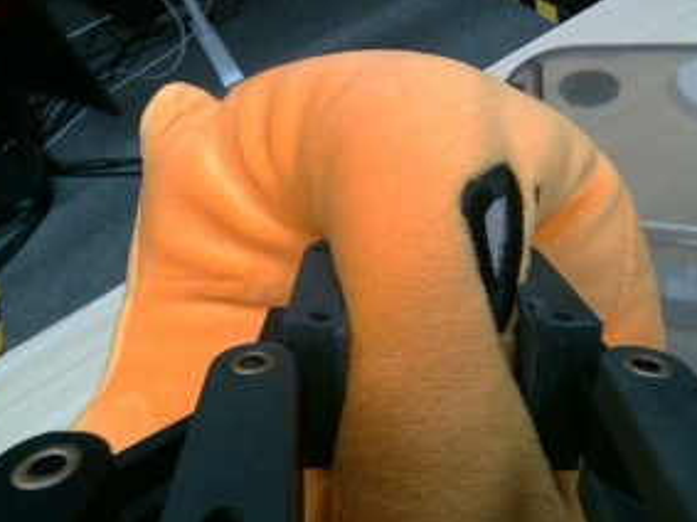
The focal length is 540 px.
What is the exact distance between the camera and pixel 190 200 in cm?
13.8

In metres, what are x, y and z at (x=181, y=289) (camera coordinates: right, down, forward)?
(-0.043, 0.007, 0.140)

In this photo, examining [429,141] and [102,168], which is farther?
[102,168]

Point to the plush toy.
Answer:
[392, 190]

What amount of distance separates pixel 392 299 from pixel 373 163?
24mm

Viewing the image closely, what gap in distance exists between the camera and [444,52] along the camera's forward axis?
1.552 meters

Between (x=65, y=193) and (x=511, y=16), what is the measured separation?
4.678 ft

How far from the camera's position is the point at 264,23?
6.215 feet

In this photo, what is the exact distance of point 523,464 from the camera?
75mm

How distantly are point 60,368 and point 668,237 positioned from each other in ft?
1.471

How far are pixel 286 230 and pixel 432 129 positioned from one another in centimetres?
4.9

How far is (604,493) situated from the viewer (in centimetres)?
7.1

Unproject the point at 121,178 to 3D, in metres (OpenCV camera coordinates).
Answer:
(-0.654, -0.240, 1.570)

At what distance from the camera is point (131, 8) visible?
1938 millimetres

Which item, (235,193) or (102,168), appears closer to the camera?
(235,193)

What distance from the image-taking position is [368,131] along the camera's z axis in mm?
94

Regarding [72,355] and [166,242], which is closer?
[166,242]

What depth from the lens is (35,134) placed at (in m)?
1.741
